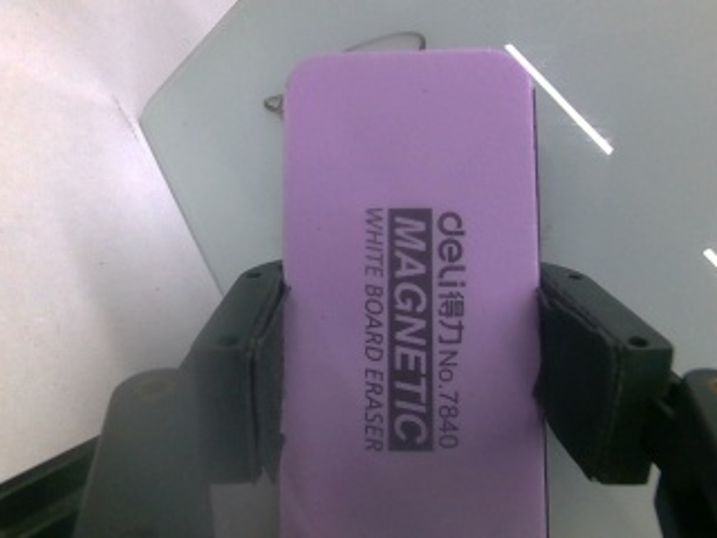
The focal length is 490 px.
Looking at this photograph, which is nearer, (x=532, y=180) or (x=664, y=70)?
(x=532, y=180)

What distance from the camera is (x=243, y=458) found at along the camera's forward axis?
0.223 ft

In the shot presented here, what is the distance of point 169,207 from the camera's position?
165 millimetres

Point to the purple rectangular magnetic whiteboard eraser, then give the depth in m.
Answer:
[411, 292], 0.079 m

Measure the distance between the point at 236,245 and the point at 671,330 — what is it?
0.120 meters

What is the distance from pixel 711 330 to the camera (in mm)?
99

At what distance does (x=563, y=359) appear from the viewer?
0.074 meters

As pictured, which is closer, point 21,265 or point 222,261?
point 21,265

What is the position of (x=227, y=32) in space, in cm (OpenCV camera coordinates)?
(-4.4, -8.0, 16.4)

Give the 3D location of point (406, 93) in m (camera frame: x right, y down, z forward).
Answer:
(0.008, -0.030, 0.083)

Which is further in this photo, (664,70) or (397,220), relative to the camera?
(664,70)

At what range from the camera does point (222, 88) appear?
0.534 ft

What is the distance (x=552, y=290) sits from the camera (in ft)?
0.259

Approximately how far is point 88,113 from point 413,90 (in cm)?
13.8

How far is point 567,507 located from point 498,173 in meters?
0.073

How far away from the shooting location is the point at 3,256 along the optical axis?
12.7cm

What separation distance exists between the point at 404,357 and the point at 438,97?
4.4cm

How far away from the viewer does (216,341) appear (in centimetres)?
6.7
